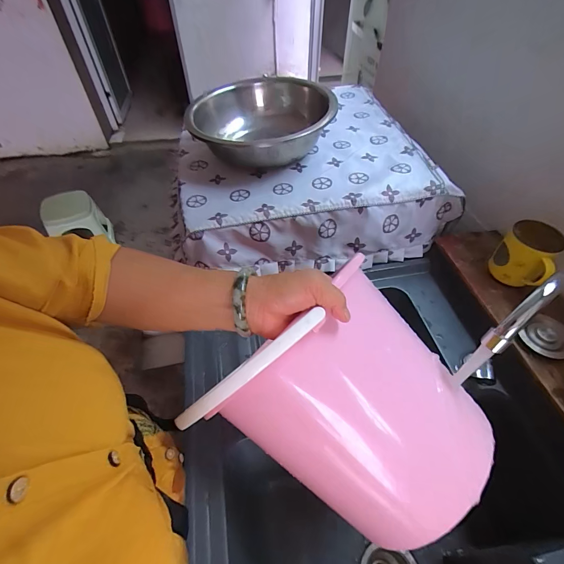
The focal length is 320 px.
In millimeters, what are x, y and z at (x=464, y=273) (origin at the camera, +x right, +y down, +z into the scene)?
(371, -18, 644)

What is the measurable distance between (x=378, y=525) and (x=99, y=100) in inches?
100.87

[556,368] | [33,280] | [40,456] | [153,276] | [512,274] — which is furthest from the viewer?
[512,274]

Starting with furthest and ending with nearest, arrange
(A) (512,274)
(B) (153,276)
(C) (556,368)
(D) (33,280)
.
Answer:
(A) (512,274) → (C) (556,368) → (B) (153,276) → (D) (33,280)

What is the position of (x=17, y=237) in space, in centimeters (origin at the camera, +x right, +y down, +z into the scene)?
(-23.0, -3.9, 27.6)

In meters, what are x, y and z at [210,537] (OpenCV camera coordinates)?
(-0.096, 0.342, 0.425)

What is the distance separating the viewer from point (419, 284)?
27.14 inches

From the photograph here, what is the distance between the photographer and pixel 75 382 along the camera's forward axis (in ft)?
0.84

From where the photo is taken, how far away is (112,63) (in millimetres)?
2068

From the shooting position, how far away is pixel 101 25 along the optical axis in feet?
6.15

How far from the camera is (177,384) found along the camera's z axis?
54.53 inches

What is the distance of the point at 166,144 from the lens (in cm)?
244.8

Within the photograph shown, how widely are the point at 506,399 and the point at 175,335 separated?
4.989ft

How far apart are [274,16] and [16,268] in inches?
81.15

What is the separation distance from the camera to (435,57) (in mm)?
918

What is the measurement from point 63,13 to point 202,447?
2281mm

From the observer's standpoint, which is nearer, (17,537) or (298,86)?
(17,537)

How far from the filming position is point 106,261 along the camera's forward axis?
0.31 metres

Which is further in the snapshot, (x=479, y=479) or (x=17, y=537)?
(x=479, y=479)

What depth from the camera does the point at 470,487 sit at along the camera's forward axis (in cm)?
34.0

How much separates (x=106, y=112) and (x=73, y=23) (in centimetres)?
48.2

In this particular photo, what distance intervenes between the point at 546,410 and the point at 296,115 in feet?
2.44
